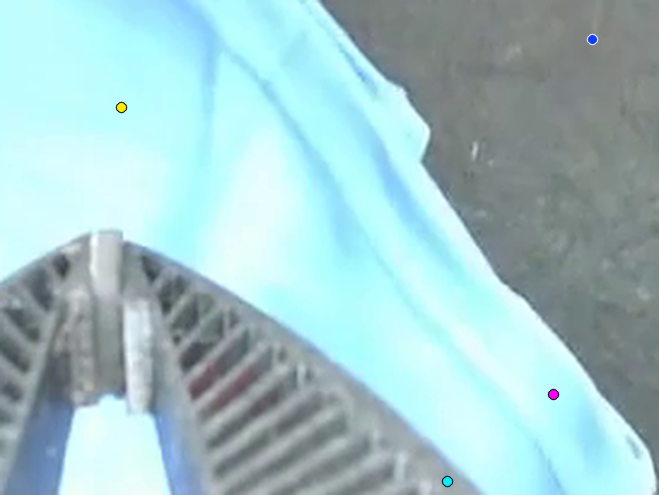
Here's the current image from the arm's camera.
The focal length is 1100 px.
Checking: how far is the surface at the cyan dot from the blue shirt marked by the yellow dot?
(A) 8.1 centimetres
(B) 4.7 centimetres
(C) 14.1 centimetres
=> (C) 14.1 centimetres
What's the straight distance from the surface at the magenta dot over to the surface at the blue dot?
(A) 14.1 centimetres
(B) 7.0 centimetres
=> (B) 7.0 centimetres
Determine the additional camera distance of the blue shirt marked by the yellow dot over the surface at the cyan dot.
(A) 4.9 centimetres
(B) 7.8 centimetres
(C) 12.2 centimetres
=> (C) 12.2 centimetres
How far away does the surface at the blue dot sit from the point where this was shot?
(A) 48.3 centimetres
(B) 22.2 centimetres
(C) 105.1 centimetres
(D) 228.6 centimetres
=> (B) 22.2 centimetres
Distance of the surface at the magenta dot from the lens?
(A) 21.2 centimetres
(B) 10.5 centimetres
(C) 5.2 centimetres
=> (A) 21.2 centimetres
